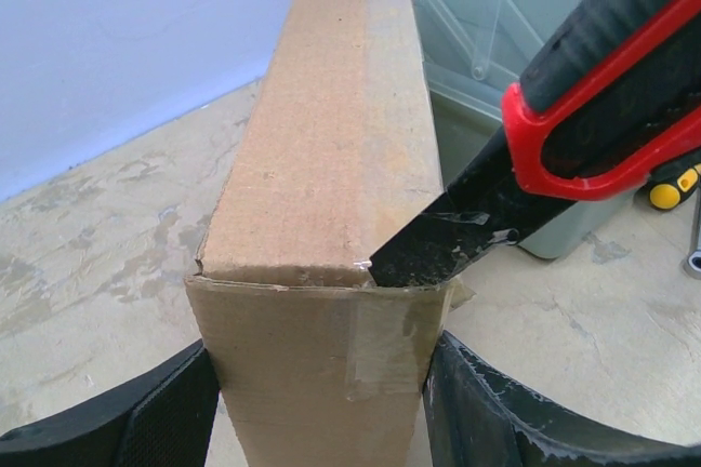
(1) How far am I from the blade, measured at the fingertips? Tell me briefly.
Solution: About 75 millimeters from the blade.
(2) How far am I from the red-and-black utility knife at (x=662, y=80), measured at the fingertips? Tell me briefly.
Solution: About 110 millimeters from the red-and-black utility knife.
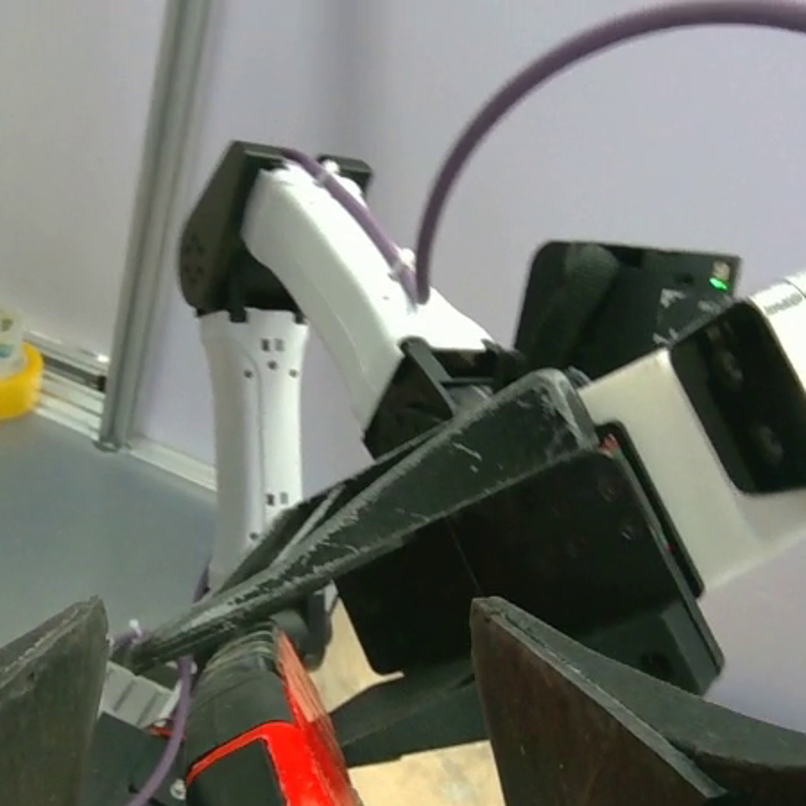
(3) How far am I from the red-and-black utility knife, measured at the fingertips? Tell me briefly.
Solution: About 51 millimeters from the red-and-black utility knife.
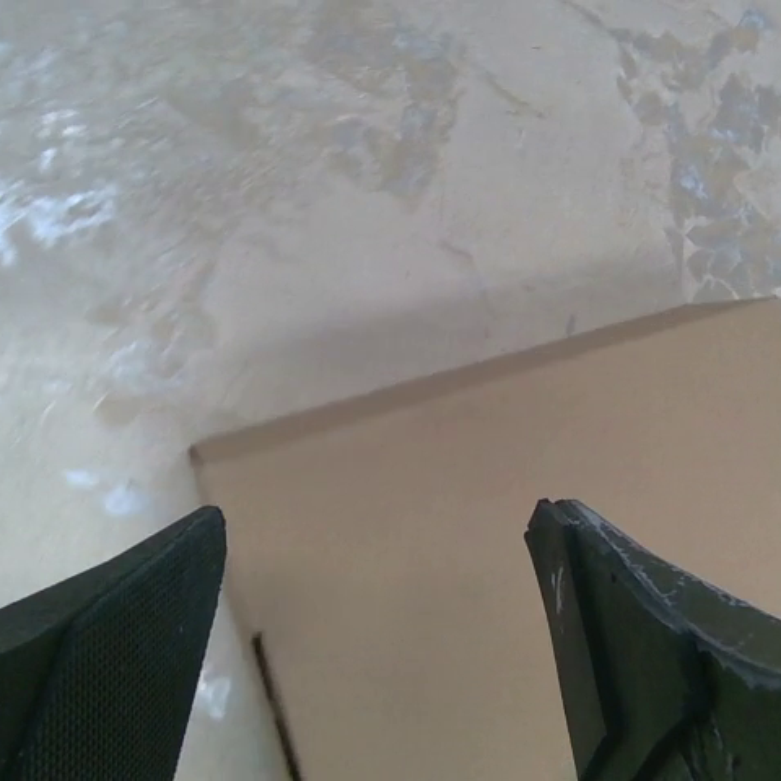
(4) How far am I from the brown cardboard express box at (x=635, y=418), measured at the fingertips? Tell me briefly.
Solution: About 166 millimeters from the brown cardboard express box.
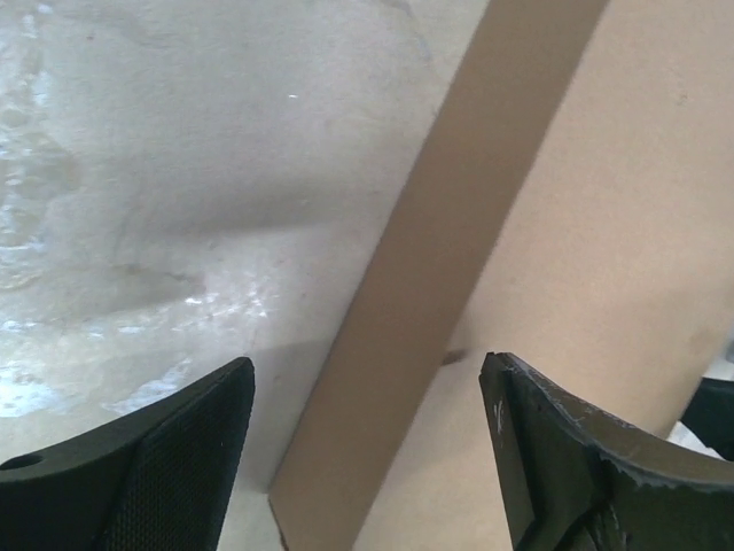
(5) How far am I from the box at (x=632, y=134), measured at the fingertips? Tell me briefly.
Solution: About 112 millimeters from the box.
